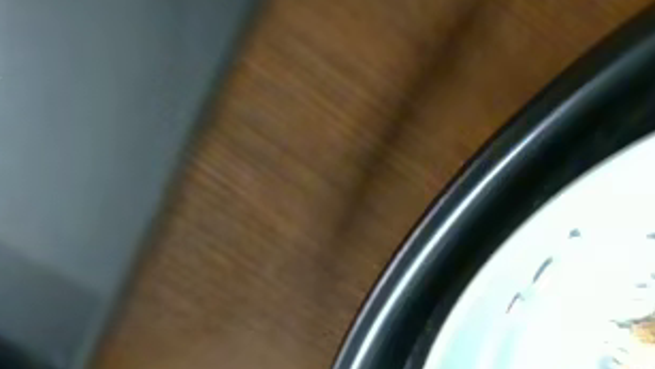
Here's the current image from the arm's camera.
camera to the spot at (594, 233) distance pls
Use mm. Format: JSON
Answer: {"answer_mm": 135}
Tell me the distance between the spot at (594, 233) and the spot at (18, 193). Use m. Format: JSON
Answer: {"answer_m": 0.135}
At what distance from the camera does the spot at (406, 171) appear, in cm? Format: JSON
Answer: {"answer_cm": 15.2}
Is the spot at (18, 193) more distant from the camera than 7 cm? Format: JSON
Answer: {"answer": true}
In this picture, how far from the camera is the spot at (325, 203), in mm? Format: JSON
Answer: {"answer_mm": 160}
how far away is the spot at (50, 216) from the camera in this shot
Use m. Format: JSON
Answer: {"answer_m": 0.179}
